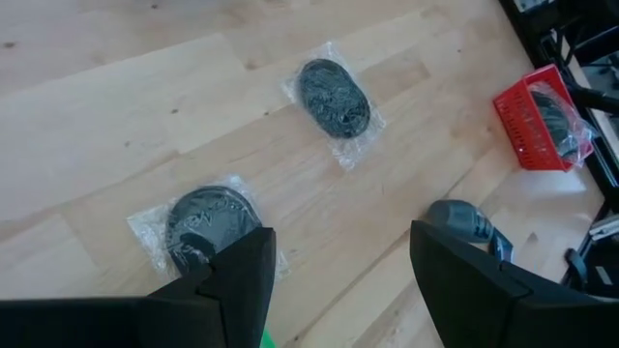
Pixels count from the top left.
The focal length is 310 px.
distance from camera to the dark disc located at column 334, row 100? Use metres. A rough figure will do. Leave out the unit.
0.35
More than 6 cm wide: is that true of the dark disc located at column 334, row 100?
Yes
